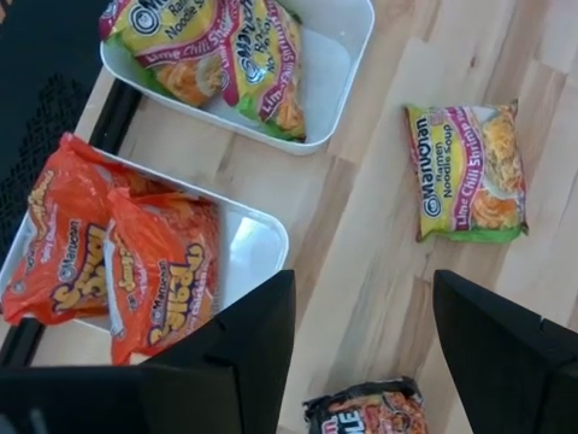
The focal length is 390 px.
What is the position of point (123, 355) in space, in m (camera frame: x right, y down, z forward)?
(-0.117, 0.098, 0.289)

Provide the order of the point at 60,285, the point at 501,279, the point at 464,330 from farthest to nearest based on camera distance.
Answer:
the point at 501,279, the point at 60,285, the point at 464,330

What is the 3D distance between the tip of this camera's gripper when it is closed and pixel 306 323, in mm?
289

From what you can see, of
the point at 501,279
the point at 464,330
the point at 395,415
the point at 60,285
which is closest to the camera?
the point at 464,330

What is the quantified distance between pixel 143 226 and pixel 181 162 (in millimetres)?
119

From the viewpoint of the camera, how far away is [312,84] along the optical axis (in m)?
0.39

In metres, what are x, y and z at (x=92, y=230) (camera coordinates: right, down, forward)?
(-0.152, 0.011, 0.319)

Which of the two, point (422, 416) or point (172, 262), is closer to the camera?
point (172, 262)

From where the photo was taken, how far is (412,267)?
0.38 metres

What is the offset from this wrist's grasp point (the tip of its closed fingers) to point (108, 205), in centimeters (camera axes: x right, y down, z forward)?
(-15.7, -2.9, 20.1)

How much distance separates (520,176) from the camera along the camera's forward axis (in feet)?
1.14

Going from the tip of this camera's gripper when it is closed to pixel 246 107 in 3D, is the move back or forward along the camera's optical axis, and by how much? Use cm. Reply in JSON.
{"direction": "forward", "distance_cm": 17.9}

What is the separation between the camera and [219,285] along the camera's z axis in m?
0.38

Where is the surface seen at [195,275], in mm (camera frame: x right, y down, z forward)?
(-74, 47, 323)

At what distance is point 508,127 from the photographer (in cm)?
34.7

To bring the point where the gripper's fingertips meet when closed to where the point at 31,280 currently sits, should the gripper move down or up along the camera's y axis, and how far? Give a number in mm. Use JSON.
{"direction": "down", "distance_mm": 25}

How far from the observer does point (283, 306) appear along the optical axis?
0.283ft

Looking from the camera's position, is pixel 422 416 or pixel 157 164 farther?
pixel 157 164

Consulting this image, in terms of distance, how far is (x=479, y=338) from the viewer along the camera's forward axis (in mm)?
75

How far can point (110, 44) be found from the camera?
0.31 metres

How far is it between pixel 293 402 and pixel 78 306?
0.21 m

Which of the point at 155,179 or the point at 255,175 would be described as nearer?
the point at 155,179

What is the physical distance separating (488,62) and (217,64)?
0.28 meters

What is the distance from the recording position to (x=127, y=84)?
1.251ft

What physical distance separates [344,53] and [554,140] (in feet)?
0.79

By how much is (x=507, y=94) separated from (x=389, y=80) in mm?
128

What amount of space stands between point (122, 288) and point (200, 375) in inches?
10.88
